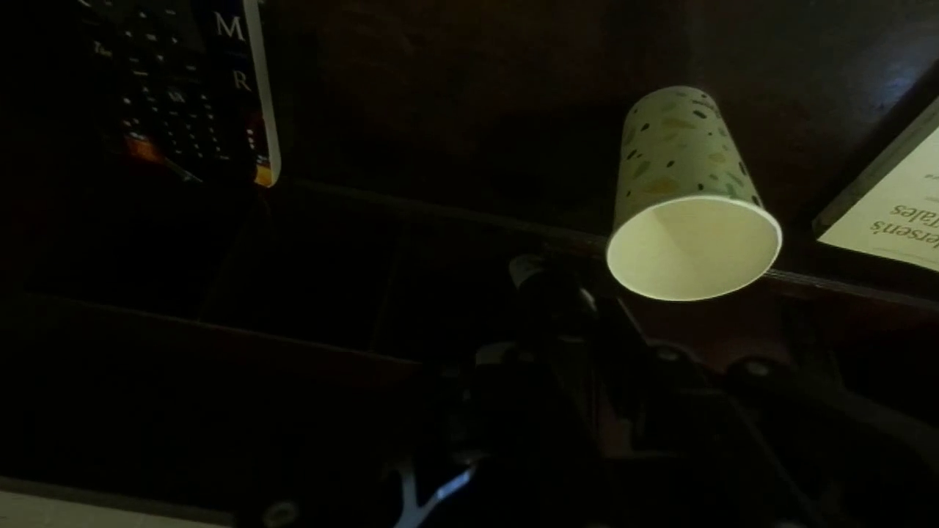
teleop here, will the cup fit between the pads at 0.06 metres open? No
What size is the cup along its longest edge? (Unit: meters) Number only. 0.121
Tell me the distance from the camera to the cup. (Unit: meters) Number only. 0.322
